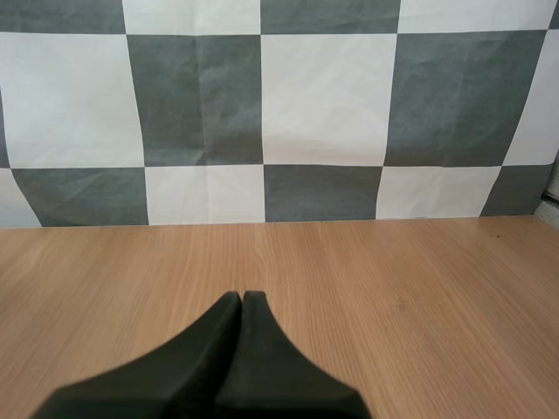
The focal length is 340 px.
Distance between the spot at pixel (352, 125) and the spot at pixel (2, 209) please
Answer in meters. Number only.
0.47
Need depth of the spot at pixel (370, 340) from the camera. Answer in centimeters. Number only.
29
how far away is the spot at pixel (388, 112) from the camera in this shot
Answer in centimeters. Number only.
42
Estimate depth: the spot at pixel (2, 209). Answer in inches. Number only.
17
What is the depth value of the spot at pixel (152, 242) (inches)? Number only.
17
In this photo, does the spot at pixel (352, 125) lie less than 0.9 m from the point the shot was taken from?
yes
